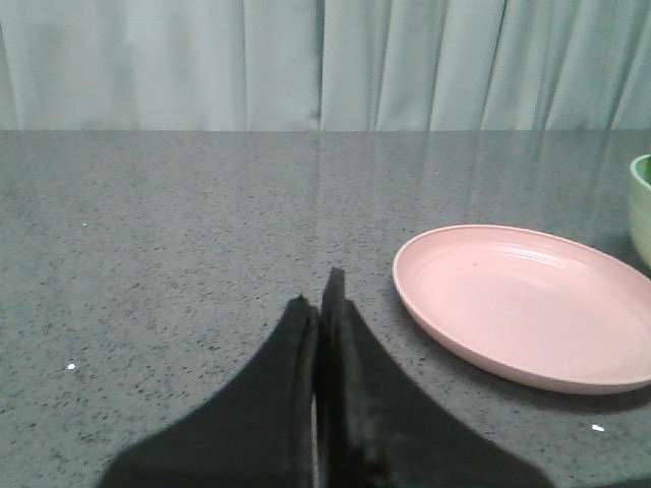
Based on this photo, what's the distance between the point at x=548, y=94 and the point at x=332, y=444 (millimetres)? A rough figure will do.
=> roughly 904 millimetres
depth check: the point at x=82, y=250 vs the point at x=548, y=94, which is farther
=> the point at x=548, y=94
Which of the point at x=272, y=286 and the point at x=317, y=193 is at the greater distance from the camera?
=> the point at x=317, y=193
